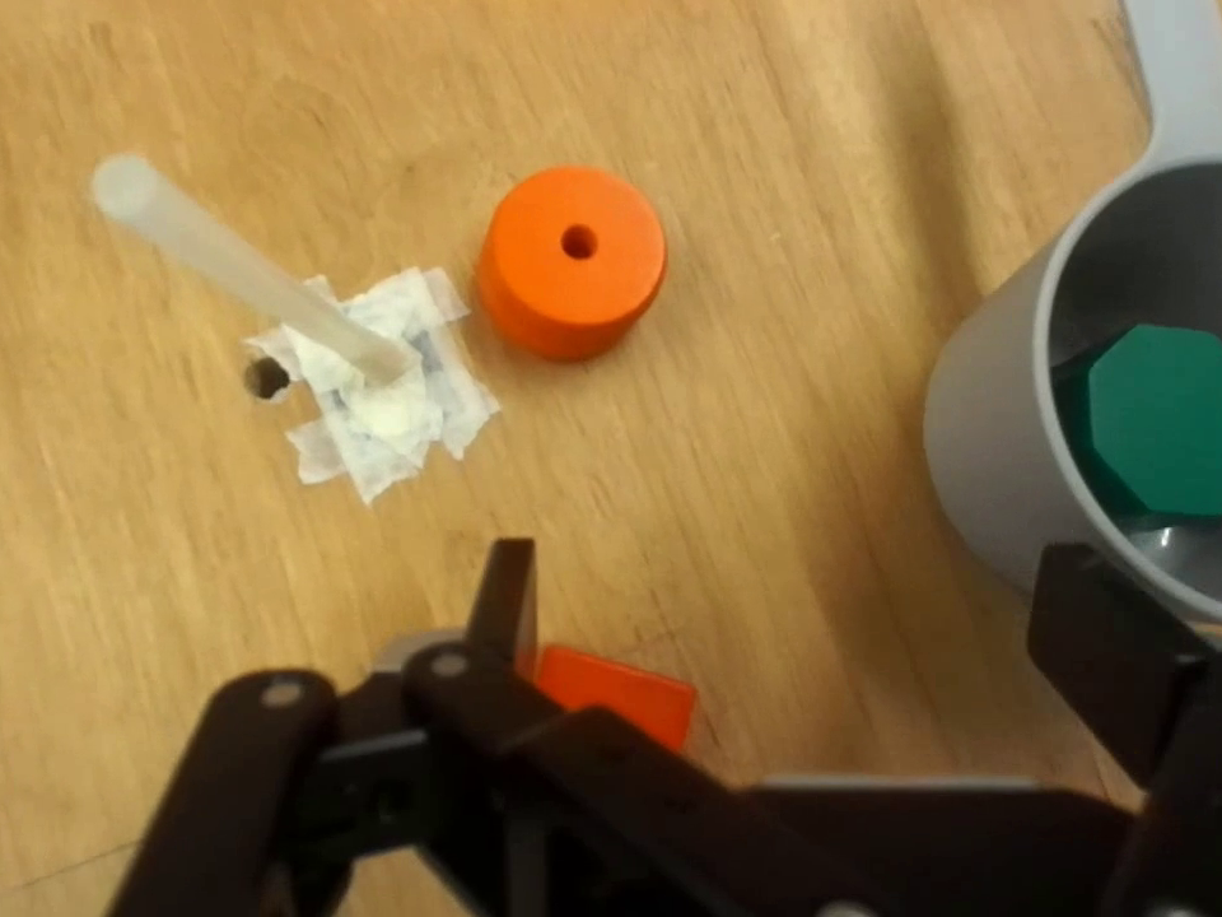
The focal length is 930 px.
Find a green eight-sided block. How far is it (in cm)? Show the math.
Position in the image: (1179, 420)
Edge pixels: (1124, 334), (1216, 519)
Apparent span = √((1216 - 1124)² + (519 - 334)²) = 207 px
Actual span ≈ 3.8 cm
Depth = focal length · actual span / apparent span = 930 · 3.8 / 207 = 17.1 cm
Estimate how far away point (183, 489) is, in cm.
19.0
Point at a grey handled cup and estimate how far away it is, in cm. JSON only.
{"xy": [982, 434], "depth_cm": 17.7}
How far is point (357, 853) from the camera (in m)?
0.115
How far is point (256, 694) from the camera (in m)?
0.106
